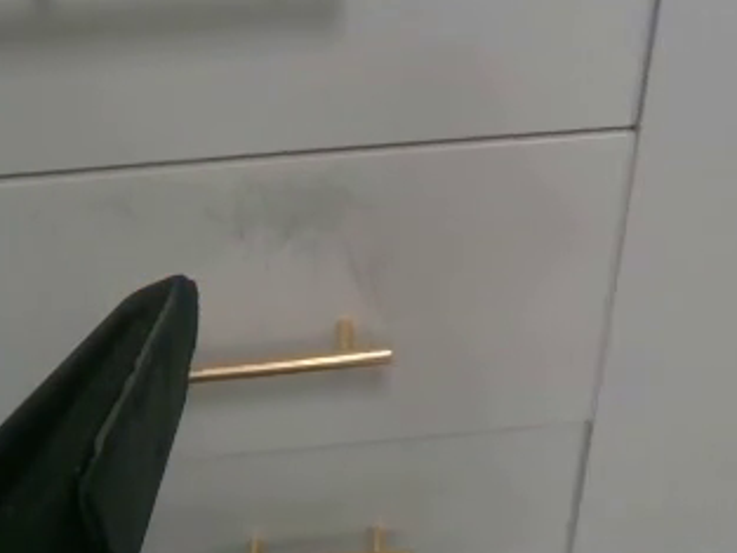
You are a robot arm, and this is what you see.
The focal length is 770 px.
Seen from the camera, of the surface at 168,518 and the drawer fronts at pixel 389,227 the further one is the surface at 168,518.
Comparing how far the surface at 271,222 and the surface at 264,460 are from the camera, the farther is the surface at 264,460.
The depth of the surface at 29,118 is 336 mm.
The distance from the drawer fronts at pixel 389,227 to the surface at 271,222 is 57 mm.
